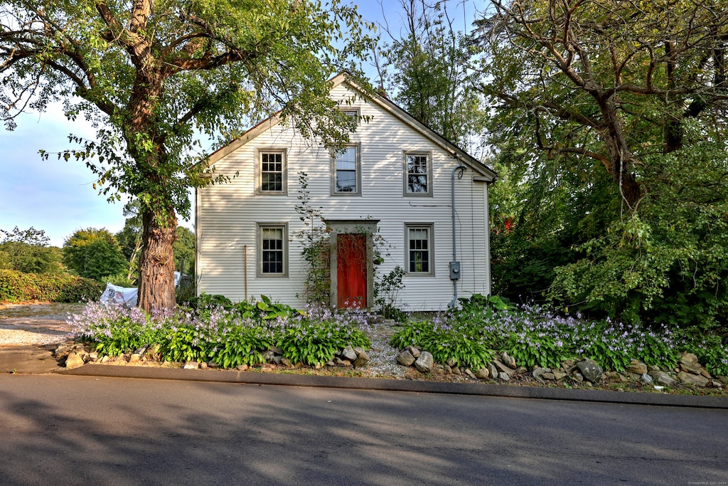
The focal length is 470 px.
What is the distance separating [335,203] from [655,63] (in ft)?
29.1

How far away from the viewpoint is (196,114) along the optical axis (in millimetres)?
12094

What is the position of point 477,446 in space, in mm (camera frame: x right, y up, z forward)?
(1163, -2086, 4859)

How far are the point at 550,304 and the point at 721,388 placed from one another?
9.56 feet

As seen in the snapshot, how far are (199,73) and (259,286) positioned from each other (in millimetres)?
6187

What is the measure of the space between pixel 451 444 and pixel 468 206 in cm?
1120

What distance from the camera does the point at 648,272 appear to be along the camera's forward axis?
7.70m

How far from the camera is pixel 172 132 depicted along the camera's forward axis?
1012 cm

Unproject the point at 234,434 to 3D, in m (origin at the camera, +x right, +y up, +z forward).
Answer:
(-1.36, -2.02, 5.00)

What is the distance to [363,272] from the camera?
47.9 ft

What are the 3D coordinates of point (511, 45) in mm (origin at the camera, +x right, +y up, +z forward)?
(3493, 4663, 11219)

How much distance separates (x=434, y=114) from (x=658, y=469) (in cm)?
2248

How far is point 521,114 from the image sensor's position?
12.3m

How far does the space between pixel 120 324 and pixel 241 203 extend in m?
6.56

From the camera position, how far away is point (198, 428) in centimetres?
514

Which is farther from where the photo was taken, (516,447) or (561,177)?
(561,177)

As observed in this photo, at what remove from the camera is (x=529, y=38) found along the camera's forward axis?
31.9 ft

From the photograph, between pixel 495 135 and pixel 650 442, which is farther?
pixel 495 135

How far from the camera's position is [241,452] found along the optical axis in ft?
14.8

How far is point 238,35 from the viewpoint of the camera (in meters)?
9.23

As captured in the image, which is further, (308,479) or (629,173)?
(629,173)

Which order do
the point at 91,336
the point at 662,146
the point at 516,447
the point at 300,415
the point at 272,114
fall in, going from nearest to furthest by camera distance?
the point at 516,447
the point at 300,415
the point at 91,336
the point at 662,146
the point at 272,114

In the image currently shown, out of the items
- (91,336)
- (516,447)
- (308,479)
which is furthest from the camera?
(91,336)
